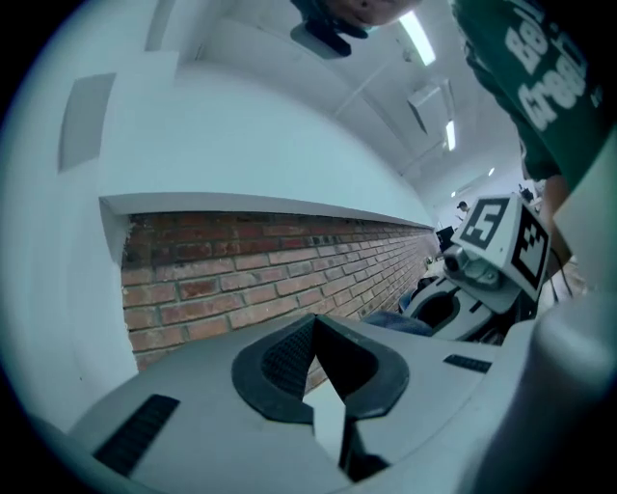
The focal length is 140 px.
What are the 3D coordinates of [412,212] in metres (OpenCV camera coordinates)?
(1.383, -0.431, 1.751)

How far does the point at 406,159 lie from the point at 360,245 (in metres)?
3.241

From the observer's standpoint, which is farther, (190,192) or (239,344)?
(190,192)

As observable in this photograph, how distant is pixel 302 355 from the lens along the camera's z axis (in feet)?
0.284

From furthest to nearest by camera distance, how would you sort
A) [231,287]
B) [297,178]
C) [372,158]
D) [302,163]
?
1. [372,158]
2. [302,163]
3. [297,178]
4. [231,287]

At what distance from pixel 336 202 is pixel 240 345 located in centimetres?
71.7

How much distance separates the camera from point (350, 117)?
69.87 inches

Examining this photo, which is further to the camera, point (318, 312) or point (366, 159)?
point (366, 159)

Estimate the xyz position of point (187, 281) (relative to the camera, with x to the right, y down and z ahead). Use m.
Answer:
(-0.363, 0.109, 0.347)

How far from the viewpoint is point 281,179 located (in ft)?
1.802

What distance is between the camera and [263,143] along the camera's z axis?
1.935ft

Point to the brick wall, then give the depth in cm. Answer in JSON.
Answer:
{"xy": [251, 280], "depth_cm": 46.0}

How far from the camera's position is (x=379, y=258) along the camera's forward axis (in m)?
1.010

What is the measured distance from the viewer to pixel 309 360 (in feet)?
0.312

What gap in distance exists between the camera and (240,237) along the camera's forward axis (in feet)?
1.636

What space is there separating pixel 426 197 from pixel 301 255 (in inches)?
188.61

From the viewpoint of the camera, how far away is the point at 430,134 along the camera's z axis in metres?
2.102

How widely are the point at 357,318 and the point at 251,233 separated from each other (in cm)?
62.0
